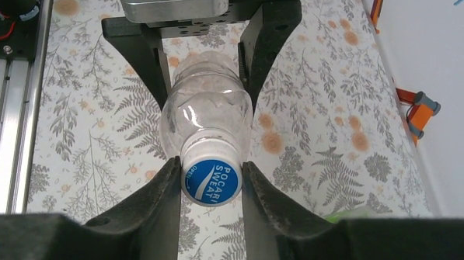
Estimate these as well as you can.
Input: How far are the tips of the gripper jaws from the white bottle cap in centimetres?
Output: 1.0
